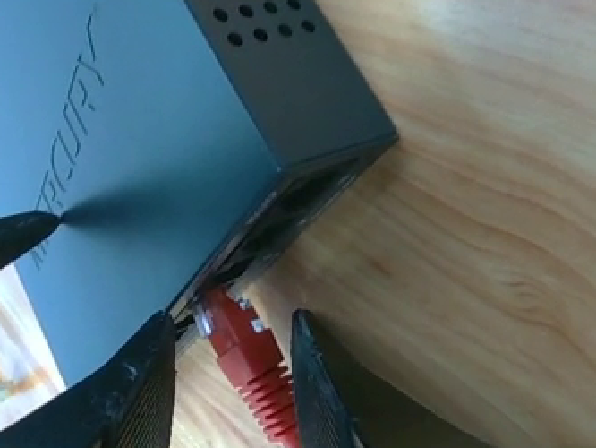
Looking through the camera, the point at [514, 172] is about 0.100 m away.
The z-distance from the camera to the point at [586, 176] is 0.092 m.
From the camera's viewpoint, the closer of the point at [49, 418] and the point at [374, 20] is the point at [49, 418].
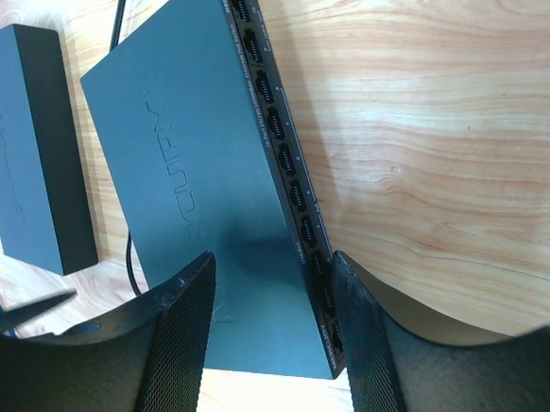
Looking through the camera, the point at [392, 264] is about 0.140 m away.
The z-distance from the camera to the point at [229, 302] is 0.160 m.
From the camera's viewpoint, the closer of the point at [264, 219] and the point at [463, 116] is the point at [463, 116].
